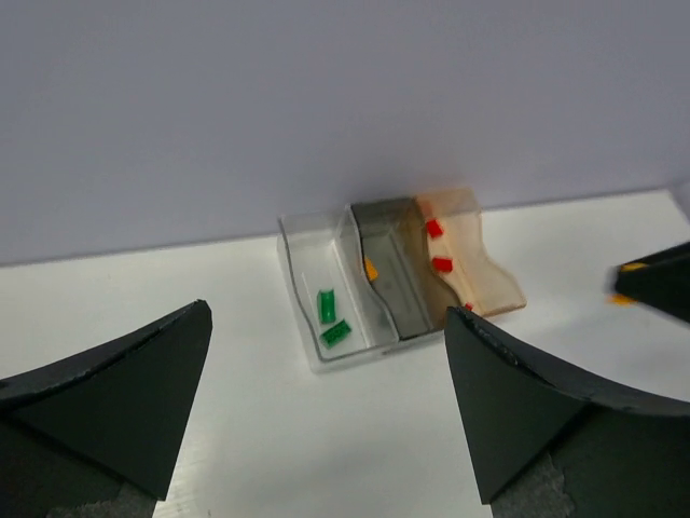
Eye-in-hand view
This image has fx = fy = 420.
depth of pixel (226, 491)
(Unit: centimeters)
36.9cm.
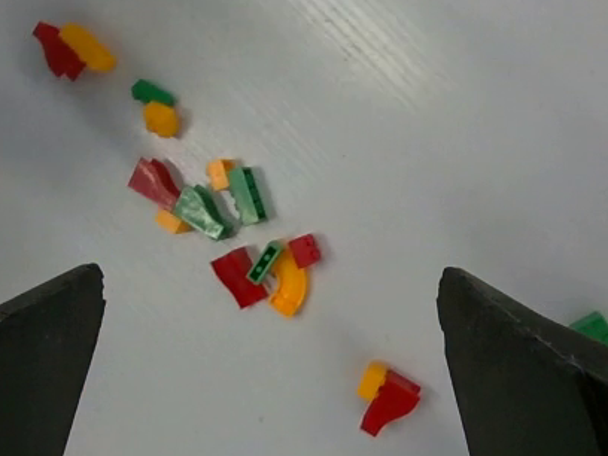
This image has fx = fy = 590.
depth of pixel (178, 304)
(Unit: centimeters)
34.9cm.
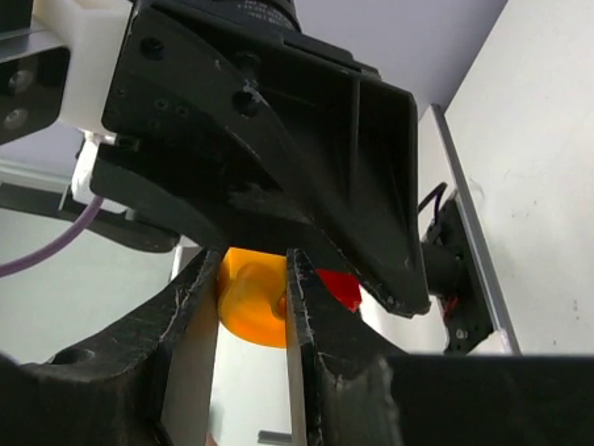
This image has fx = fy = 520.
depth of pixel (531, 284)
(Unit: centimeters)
51.5cm.
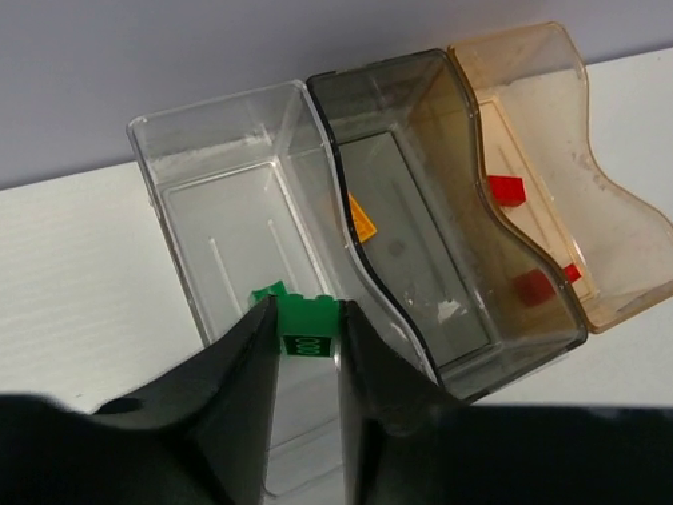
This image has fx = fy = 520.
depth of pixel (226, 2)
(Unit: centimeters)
18.9cm.
